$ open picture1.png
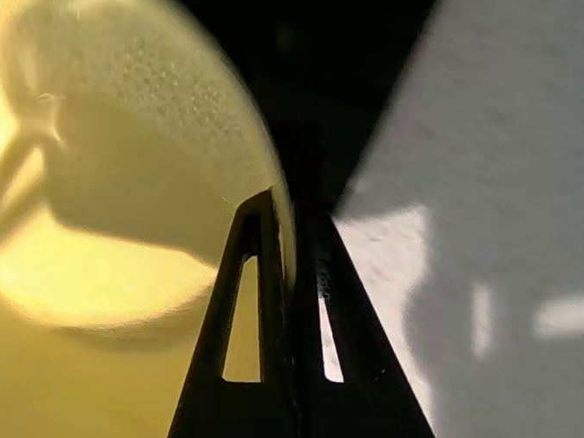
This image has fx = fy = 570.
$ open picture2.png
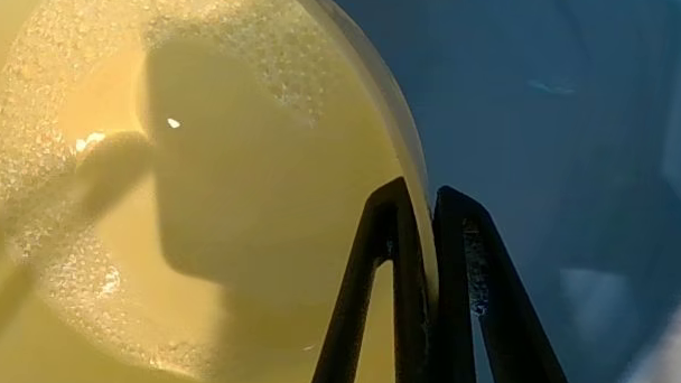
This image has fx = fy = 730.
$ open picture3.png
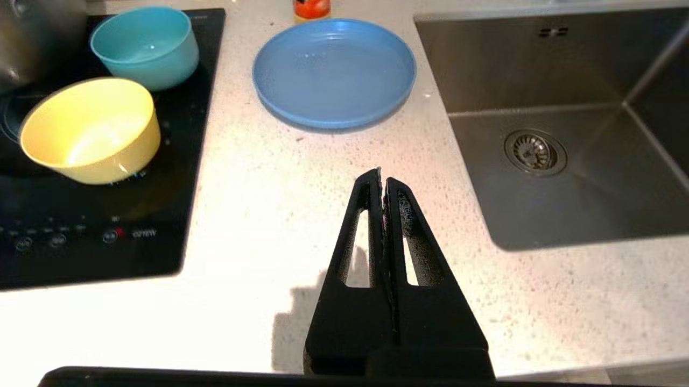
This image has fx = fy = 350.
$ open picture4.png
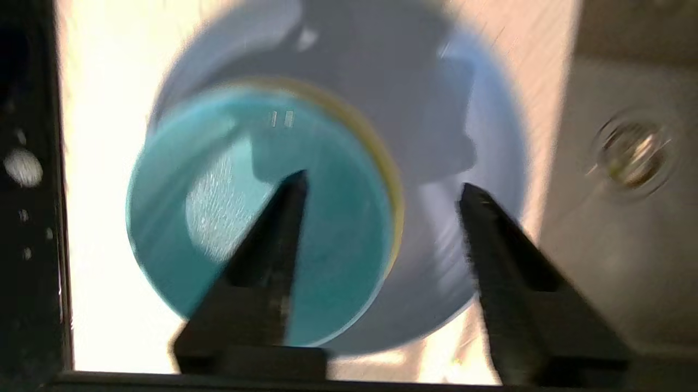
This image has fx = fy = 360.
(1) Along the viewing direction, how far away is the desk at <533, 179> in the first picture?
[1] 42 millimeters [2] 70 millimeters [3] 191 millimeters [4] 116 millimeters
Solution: [3] 191 millimeters
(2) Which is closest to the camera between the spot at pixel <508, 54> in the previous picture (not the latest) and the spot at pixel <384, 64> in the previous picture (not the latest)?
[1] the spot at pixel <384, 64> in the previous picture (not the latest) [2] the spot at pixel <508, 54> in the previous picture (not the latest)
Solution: [1] the spot at pixel <384, 64> in the previous picture (not the latest)
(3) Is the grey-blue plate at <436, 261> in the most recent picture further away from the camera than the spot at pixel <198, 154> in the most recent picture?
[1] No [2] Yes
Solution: [2] Yes
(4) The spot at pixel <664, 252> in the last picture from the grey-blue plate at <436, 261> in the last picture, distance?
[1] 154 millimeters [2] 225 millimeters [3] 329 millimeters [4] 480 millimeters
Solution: [4] 480 millimeters
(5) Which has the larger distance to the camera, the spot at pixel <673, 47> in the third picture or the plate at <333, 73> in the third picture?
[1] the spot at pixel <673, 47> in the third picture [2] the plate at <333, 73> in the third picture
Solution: [1] the spot at pixel <673, 47> in the third picture
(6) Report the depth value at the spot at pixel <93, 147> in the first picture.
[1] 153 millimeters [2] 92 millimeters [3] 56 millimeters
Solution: [1] 153 millimeters
